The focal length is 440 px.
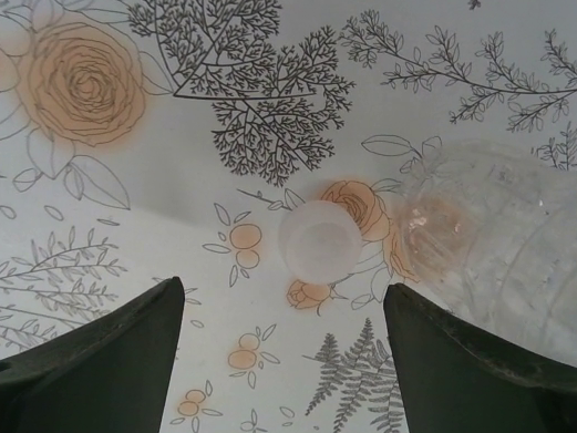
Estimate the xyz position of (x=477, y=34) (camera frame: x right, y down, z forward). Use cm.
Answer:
(7.0, -6.7, 16.2)

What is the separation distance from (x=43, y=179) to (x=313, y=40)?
0.11 m

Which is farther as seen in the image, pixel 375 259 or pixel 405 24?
pixel 375 259

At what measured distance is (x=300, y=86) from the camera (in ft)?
0.52

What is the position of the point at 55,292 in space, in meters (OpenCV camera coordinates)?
(-0.092, 0.030, 0.171)

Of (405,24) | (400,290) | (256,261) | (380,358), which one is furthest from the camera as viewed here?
(380,358)

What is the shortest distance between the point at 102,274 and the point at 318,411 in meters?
0.12

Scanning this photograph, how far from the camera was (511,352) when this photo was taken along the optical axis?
8.5cm

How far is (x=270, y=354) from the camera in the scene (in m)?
0.20

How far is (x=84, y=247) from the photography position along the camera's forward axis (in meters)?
0.17

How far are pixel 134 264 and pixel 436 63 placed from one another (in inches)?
5.47

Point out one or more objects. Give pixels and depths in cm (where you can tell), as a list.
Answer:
- whitish cap (319, 240): 18.0 cm
- clear bottle (529, 246)

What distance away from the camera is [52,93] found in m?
0.15

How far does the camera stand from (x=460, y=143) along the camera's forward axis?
0.578ft

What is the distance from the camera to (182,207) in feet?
0.55

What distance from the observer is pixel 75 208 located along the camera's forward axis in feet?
0.53

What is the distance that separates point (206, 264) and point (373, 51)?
0.10m

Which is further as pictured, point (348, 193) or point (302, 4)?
point (348, 193)
